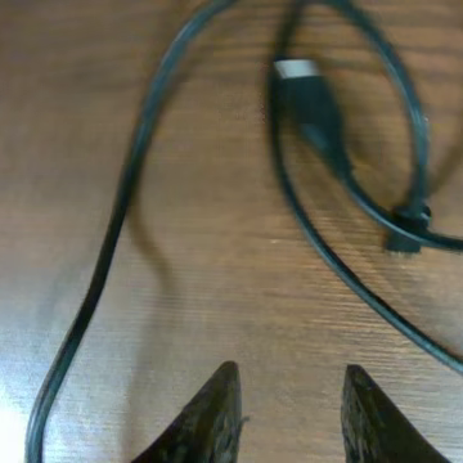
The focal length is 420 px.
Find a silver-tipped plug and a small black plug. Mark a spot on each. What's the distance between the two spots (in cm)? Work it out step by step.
Silver-tipped plug: pixel (300, 75), depth ≈ 17.6 cm
Small black plug: pixel (403, 245), depth ≈ 17.7 cm
Difference across the image ≈ 8.4 cm
Depth difference = 17.7 − 17.6 = 0.1 cm
Total distance = √(difference across the image² + depth difference²) = √(8.4² + 0.1²) = 8.4 cm
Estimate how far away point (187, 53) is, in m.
0.184
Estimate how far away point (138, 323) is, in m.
0.188
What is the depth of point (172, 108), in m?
0.185
